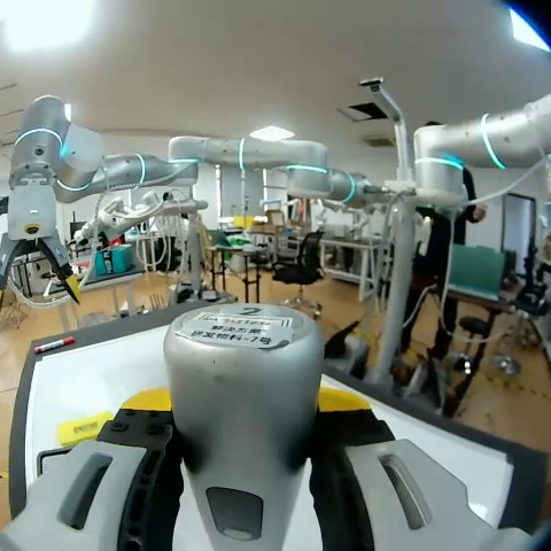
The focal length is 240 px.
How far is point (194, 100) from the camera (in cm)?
239.3
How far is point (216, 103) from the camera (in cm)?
254.7
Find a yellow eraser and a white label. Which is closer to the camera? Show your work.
Yellow eraser: at (75, 431), depth ≈ 25.3 cm
White label: at (246, 330), depth ≈ 7.3 cm
Compare the depths: 7.3 < 25.3
Closer to the camera: white label
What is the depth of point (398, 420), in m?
0.31
